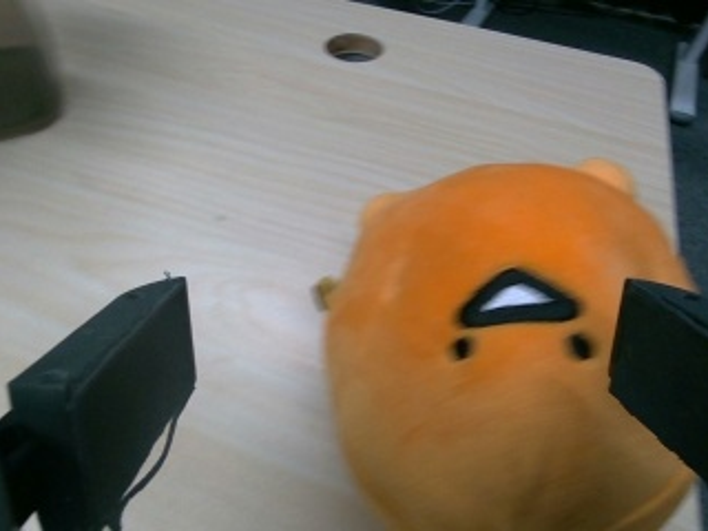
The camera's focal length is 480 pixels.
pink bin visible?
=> No
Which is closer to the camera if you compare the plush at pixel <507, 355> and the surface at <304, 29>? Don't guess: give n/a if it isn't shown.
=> plush at pixel <507, 355>
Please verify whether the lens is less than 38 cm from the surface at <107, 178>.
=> Yes
